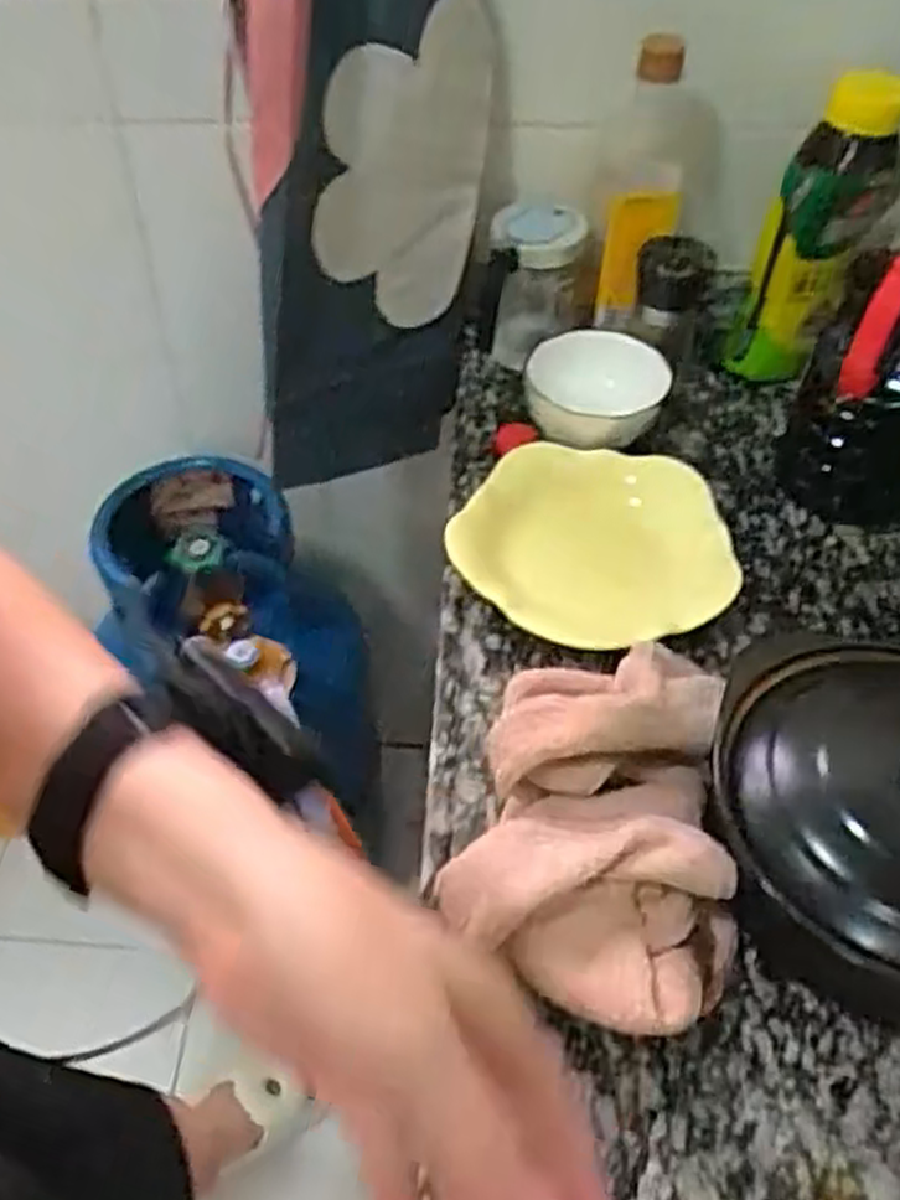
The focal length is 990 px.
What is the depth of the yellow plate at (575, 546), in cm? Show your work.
Opposite edges: (443, 546), (732, 546)
Physical size ≈ 21.2 cm
Size in pixels = 732 − 443 = 289 px
Distance from the camera = focal length × physical size ÷ size in pixels = 990 × 21.2 ÷ 289 = 72.6 cm
